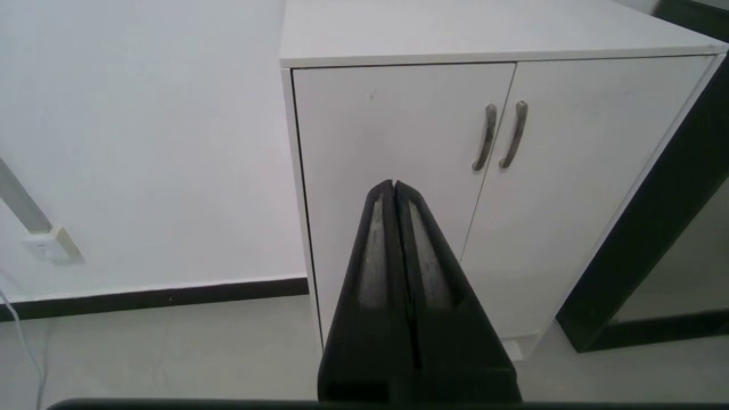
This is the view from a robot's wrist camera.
If the photo were rotated 180 degrees, which side of the wall socket would the metal handle be on, left or right?

left

If you listed the objects in the order a Hebrew reader scans a line, which comes last, the metal handle or the wall socket?

the wall socket

Trimming the picture strip by strip from its top, does the wall socket survive longer than the metal handle?

yes

Does the wall socket fall short of being as close to the camera as the metal handle?

yes

Pulled directly away from the camera, would the wall socket lead the way ahead of the metal handle?

yes

